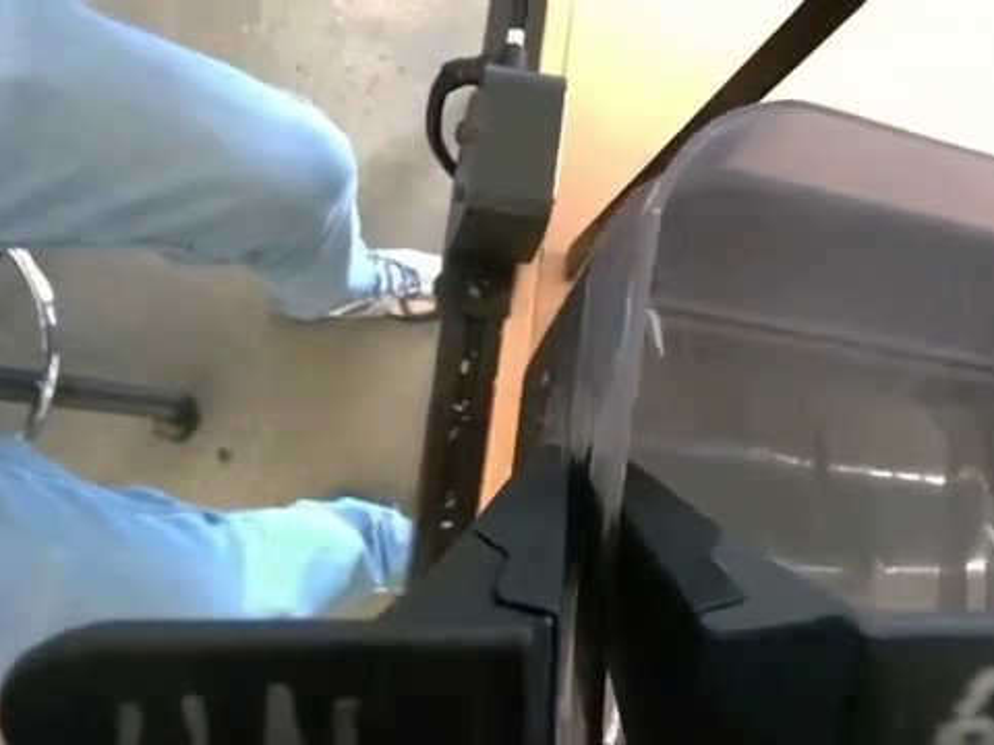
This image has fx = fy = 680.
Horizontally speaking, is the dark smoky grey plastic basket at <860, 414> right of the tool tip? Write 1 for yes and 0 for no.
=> 1
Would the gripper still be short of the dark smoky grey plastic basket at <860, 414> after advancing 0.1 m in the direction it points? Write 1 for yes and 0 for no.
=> 0
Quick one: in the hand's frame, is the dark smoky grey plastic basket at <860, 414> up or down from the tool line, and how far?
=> down 0.027 m
